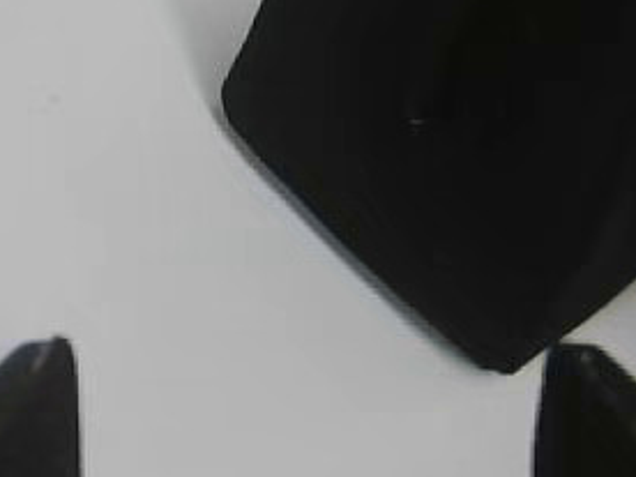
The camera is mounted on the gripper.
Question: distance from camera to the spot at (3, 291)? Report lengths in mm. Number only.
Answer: 326

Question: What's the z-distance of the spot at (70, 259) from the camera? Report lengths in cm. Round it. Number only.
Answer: 34

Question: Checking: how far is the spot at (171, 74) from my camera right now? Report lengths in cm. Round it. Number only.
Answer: 38

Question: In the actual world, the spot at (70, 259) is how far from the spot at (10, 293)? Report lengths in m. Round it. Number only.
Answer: 0.02

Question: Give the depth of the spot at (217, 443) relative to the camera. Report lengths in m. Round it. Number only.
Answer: 0.31

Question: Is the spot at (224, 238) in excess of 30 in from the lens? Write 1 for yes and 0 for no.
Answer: 0

